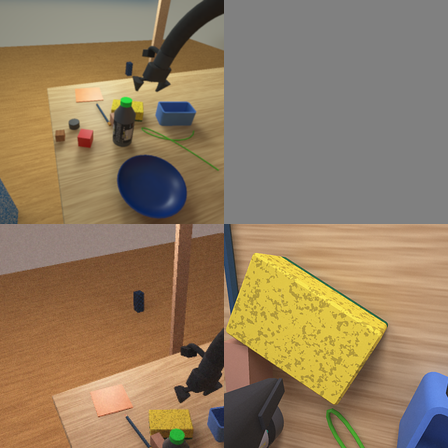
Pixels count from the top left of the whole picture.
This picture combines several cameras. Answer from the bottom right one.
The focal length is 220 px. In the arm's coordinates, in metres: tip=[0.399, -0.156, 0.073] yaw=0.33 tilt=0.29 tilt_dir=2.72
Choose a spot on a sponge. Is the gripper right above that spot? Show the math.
Sponge: pixel (303, 325)
Spot straight below the gripper: (387, 337)
Offset right in the image ≈ -0.056 m
Offset up in the image ≈ 0.016 m
Image right, in the arm's axes = (cos(yaw), sin(yaw)) = (cos(0.33), sin(0.33)) = (0.946, 0.324)
Image up, in the arm's axes = (-sin(yaw), cos(yaw)) = (-0.324, 0.946)
Move = offset right × image right + offset up × image up = -0.056 × (0.946, 0.324) + 0.016 × (-0.324, 0.946) = (-0.058, -0.003) m
Goal = tip + move = (0.399, -0.156) + (-0.058, -0.003) = (0.341, -0.159) m
Distance to move = √((-0.058)² + (-0.003)²) = 0.058 m
Lined up (within 0.02 m)? 0.058 ≥ 0.02, so no
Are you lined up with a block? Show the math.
Block: pixel (243, 365)
Spot straight below the gripper: (387, 337)
Offset right in the image ≈ -0.118 m
Offset up in the image ≈ -0.023 m
Image right, in the arm's axes = (cos(yaw), sin(yaw)) = (cos(0.33), sin(0.33)) = (0.946, 0.324)
Image up, in the arm's axes = (-sin(yaw), cos(yaw)) = (-0.324, 0.946)
Move = offset right × image right + offset up × image up = -0.118 × (0.946, 0.324) + (-0.023) × (-0.324, 0.946) = (-0.104, -0.060) m
Goal = tip + move = (0.399, -0.156) + (-0.104, -0.060) = (0.295, -0.216) m
Distance to move = √((-0.104)² + (-0.060)²) = 0.120 m
Lined up (within 0.02 m)? 0.120 ≥ 0.02, so no
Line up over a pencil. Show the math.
Pencil: pixel (229, 264)
Spot straight below the gripper: (387, 337)
Offset right in the image ≈ -0.140 m
Offset up in the image ≈ 0.061 m
Image right, in the arm's axes = (cos(yaw), sin(yaw)) = (cos(0.33), sin(0.33)) = (0.946, 0.324)
Image up, in the arm's axes = (-sin(yaw), cos(yaw)) = (-0.324, 0.946)
Move = offset right × image right + offset up × image up = -0.140 × (0.946, 0.324) + 0.061 × (-0.324, 0.946) = (-0.152, 0.012) m
Goal = tip + move = (0.399, -0.156) + (-0.152, 0.012) = (0.247, -0.144) m
Distance to move = √((-0.152)² + 0.012²) = 0.152 m
Already lined up (within 0.02 m)? 0.152 ≥ 0.02, so no
